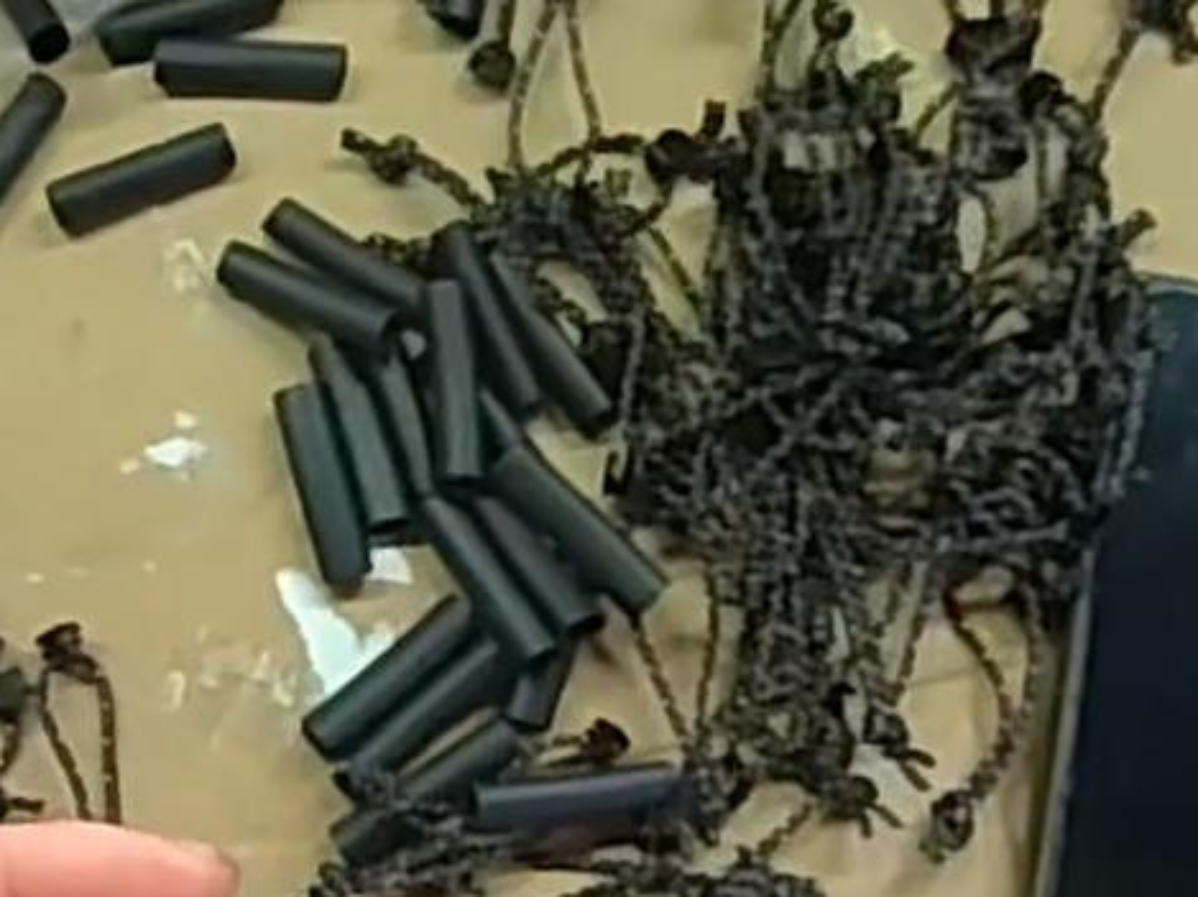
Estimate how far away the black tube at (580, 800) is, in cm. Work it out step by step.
Endpoints: (469, 819), (691, 799)
Real span ≈ 3.9 cm
Span in the image = √((691 − 469)² + (819 − 799)²) = 223 px
Focal length ≈ 1960 px
Depth = focal length × real span / span in the image = 1960 × 3.9 / 223 = 34.3 cm
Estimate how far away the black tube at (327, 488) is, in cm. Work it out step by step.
Endpoints: (296, 383), (354, 598)
Real span ≈ 4.1 cm
Span in the image = √((354 − 296)² + (598 − 383)²) = 223 px
Depth = focal length × real span / span in the image = 1960 × 4.1 / 223 = 36.0 cm
